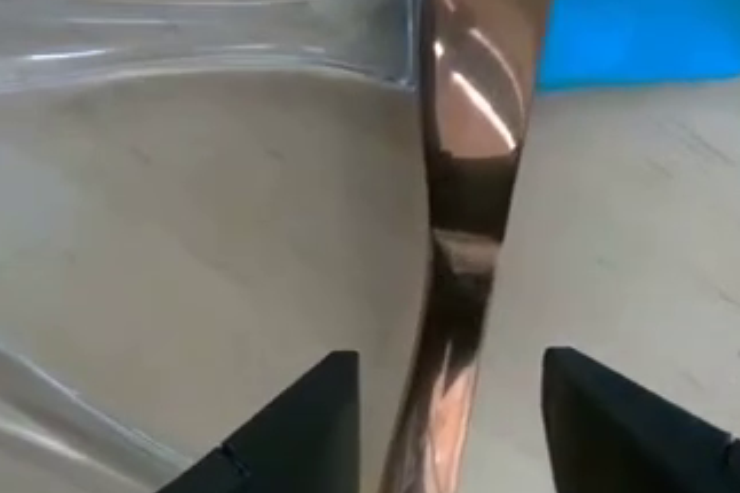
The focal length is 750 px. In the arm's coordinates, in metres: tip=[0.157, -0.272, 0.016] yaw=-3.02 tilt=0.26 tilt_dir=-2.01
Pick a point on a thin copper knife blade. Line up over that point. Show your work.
Thin copper knife blade: at (457, 244)
Going straight down, the gripper lands at: (453, 368)
Gap right in the picture ≈ -0.001 m
Gap up in the picture ≈ 0.020 m
Picture right, in the arm's axes = (cos(yaw), sin(yaw)) = (cos(-3.02), sin(-3.02)) = (-0.993, -0.121)
Picture up, in the arm's axes = (-sin(yaw), cos(yaw)) = (0.121, -0.993)
Move = gap right × picture right + gap up × picture up = -0.001 × (-0.993, -0.121) + 0.020 × (0.121, -0.993) = (0.003, -0.020) m
New position = tip + move = (0.157, -0.272) + (0.003, -0.020) = (0.160, -0.292) m
Distance to move = √(0.003² + (-0.020)²) = 0.02022 m
Lined up before moving (within 0.02 m)? 0.02022 ≥ 0.02, so no
